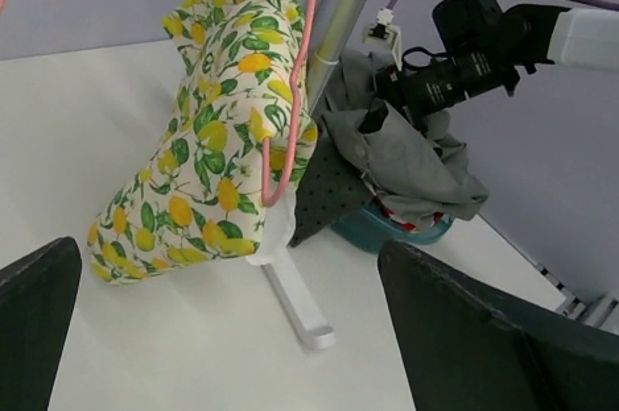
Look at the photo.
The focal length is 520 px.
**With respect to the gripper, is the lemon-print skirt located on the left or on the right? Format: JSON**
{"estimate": "left"}

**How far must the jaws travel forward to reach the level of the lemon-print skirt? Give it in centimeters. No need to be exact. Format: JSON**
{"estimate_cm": 17}

